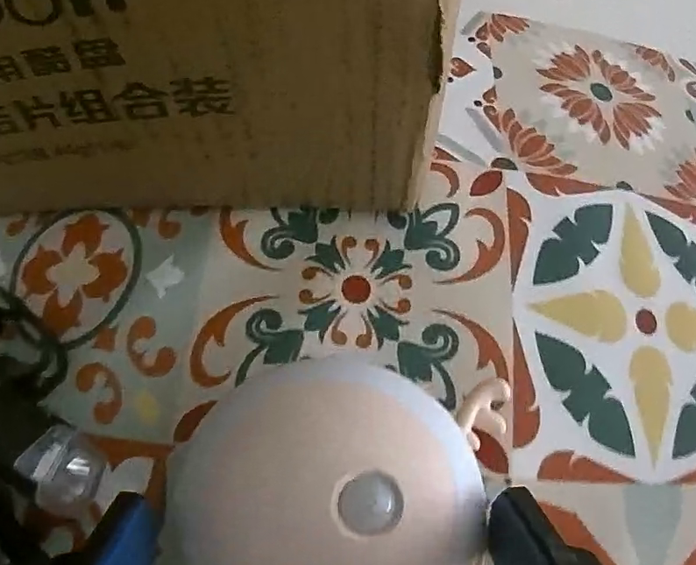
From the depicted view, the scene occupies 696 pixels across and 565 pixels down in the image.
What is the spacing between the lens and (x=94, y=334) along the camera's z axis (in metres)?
0.149

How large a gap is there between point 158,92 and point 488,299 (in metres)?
0.104

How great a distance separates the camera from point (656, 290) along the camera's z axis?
0.155 meters

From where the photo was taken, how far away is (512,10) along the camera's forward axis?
21.5 cm

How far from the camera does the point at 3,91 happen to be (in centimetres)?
10.8

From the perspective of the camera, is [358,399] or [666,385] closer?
[358,399]

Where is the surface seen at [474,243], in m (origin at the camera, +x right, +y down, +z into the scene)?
(0.038, -0.012, 0.161)

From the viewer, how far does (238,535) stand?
0.336ft

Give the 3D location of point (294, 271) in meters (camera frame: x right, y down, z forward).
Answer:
(-0.015, -0.003, 0.157)

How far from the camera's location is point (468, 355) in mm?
146

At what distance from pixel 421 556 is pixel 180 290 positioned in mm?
101

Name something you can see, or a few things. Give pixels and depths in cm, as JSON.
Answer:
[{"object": "round pink dome light", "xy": [326, 510], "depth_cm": 10.3}]

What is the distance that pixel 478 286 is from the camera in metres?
0.155

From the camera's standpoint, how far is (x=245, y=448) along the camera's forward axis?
109 mm

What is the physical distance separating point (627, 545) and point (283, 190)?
13.9 centimetres

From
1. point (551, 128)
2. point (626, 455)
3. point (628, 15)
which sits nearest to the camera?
point (626, 455)

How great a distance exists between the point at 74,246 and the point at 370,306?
9.9cm

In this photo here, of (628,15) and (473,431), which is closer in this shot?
(473,431)
